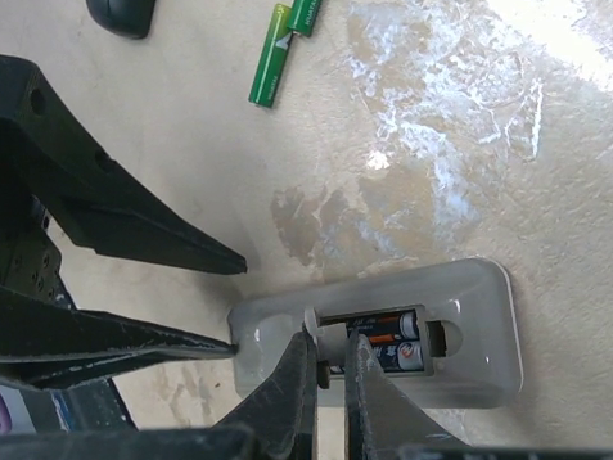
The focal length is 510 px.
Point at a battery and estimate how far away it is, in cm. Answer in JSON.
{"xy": [278, 41], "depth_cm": 21.9}
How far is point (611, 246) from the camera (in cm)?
15.3
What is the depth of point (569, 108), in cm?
15.8
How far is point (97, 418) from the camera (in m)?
0.341
